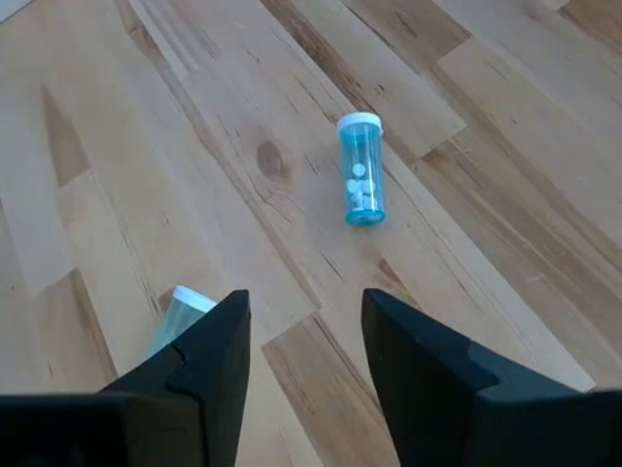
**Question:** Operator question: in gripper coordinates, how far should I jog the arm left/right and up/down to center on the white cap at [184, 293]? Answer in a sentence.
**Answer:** It's 6.1 centimeters left and 6.1 centimeters down in the gripper's frame.

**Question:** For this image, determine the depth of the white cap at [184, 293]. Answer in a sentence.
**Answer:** As far as I can tell, the white cap at [184, 293] is 24.0 centimeters from the camera.

